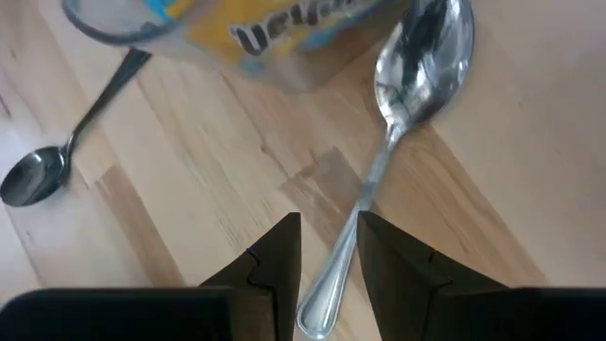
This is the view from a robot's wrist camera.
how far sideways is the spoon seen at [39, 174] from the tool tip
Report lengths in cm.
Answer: Should be 20.1cm to the left.
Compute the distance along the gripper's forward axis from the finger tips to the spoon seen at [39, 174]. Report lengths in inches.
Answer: 4.2in.
